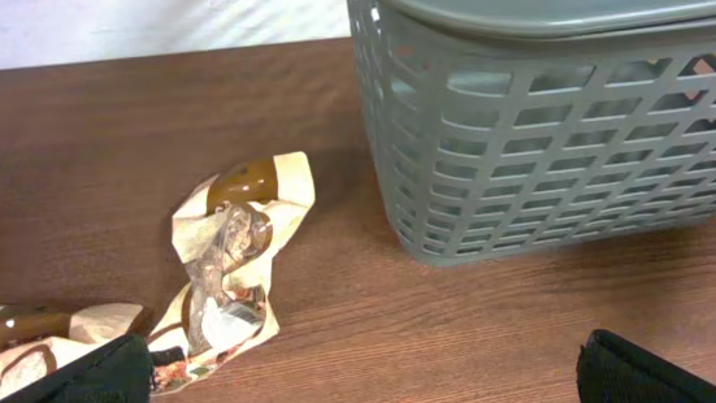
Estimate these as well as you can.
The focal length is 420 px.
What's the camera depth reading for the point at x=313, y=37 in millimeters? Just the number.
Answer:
590
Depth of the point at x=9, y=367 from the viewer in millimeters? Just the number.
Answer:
304
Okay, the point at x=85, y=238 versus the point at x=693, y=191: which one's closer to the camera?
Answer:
point at x=693, y=191
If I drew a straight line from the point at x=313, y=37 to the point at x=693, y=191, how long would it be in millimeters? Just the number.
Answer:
477
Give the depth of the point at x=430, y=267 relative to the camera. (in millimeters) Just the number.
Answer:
385
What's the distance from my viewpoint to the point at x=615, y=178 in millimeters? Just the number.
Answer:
269
